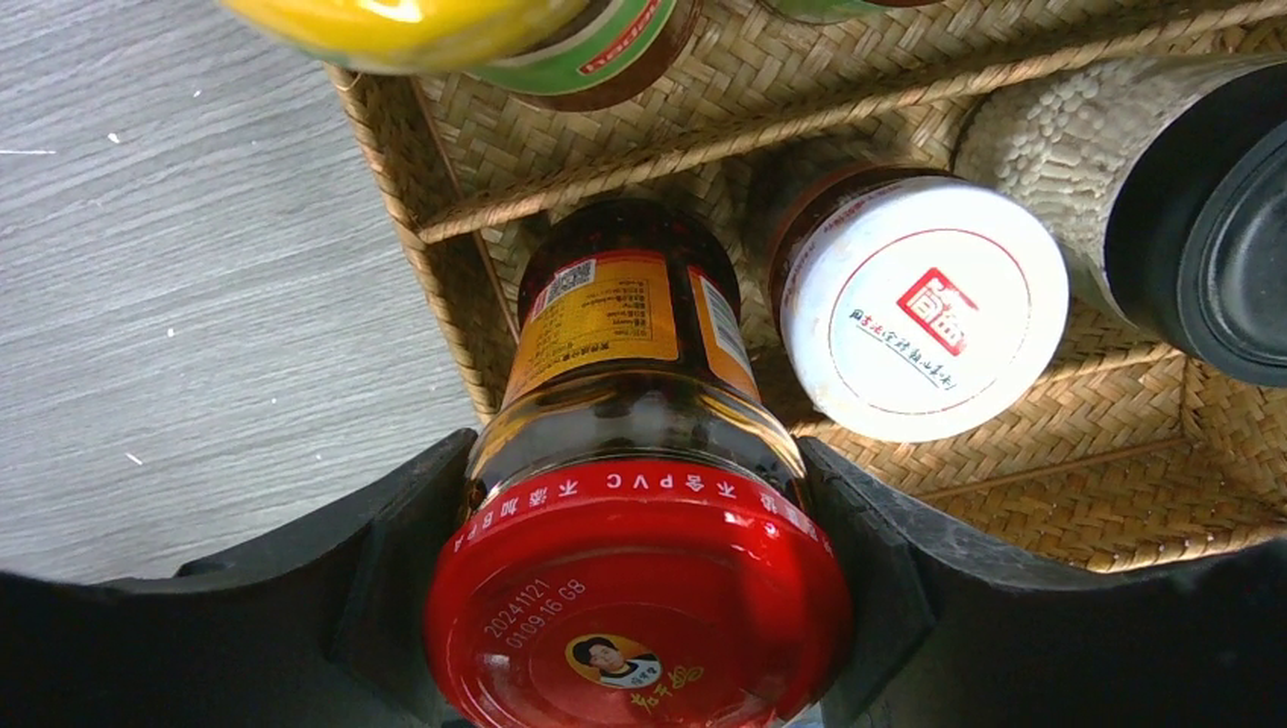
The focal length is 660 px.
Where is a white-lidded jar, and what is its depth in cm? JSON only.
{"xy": [918, 276], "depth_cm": 14.0}
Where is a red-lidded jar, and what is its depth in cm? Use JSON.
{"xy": [636, 605], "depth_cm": 8.7}
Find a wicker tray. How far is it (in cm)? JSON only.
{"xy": [1123, 473], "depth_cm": 25.8}
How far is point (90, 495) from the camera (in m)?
0.292
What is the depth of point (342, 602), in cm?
8.1
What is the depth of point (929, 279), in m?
0.140
